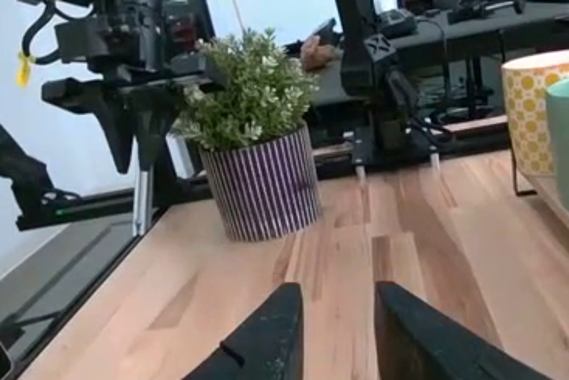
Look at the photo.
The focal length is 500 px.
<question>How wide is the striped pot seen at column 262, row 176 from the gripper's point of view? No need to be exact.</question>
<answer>12 cm</answer>
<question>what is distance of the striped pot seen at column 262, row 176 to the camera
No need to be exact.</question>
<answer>57 cm</answer>
